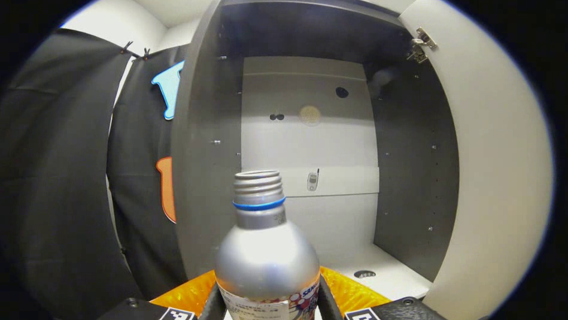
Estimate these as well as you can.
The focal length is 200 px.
Behind the bottle at (267,266), at a greater camera distance, sits the spot at (339,59), by 40 cm.
Behind the spot at (200,183), at a greater camera distance, sits the spot at (428,112), by 6 cm.
Behind the spot at (263,245), at a greater camera distance, sits the spot at (148,100), by 57 cm.
Behind the spot at (284,234), at a greater camera distance, sits the spot at (276,150), by 35 cm.
